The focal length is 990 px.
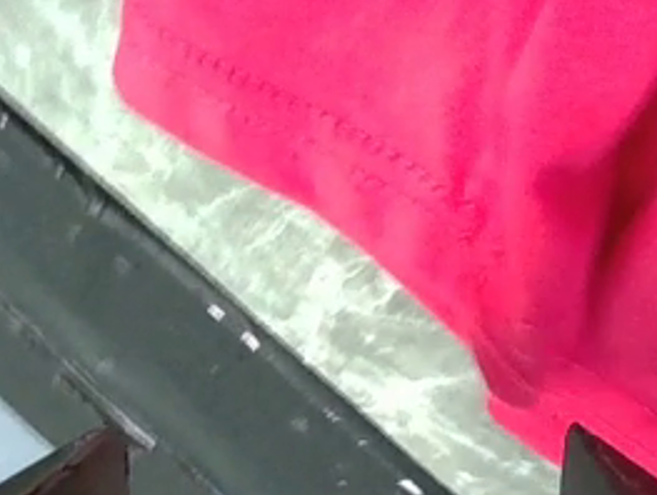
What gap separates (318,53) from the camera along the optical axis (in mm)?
171

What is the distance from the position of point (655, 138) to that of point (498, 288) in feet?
0.114

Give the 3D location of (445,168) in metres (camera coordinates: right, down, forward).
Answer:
(0.019, -0.013, 0.162)

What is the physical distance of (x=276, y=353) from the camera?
23.9 cm

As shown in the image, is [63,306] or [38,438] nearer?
[63,306]

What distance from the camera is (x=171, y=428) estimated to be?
0.279 metres

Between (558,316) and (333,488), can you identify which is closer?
(558,316)

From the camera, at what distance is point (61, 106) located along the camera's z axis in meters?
0.241

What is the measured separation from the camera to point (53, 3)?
0.733 ft

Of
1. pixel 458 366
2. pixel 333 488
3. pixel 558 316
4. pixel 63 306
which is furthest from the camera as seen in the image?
pixel 63 306

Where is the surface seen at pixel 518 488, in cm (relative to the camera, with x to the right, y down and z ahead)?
(4.2, 5.3, 21.0)

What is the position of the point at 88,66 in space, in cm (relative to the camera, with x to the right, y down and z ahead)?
(-5.4, -4.0, 22.7)

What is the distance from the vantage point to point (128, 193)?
0.793 ft

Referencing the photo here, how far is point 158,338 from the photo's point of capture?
0.860 feet

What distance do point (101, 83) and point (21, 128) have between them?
39 mm

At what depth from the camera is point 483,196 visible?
6.21 inches

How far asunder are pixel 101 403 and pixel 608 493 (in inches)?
8.20

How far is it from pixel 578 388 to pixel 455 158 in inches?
1.80

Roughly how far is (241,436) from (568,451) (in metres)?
0.140

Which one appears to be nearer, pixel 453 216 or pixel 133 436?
pixel 453 216

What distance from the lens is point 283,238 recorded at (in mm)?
216

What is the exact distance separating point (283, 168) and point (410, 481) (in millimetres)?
88

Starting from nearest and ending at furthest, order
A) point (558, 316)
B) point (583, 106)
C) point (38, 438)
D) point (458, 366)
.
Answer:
1. point (583, 106)
2. point (558, 316)
3. point (458, 366)
4. point (38, 438)
